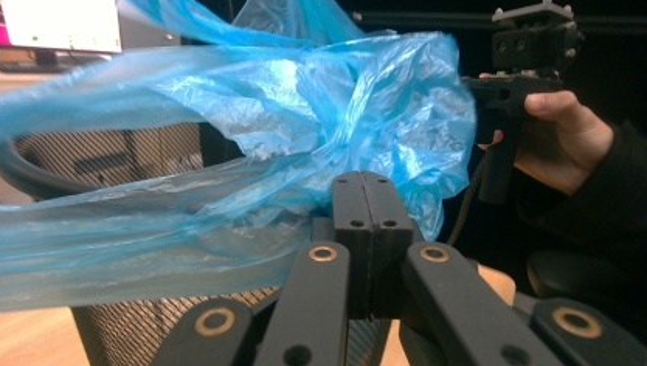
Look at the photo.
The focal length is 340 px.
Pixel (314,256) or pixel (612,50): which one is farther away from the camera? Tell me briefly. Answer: Pixel (612,50), by depth.
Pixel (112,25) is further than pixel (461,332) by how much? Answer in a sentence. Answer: My estimate is 1.638 m.
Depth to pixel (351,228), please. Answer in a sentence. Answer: That's 0.082 m.
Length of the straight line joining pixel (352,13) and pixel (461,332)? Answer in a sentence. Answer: It comes to 1.361 m.
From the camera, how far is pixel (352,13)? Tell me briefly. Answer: Roughly 1.242 m.
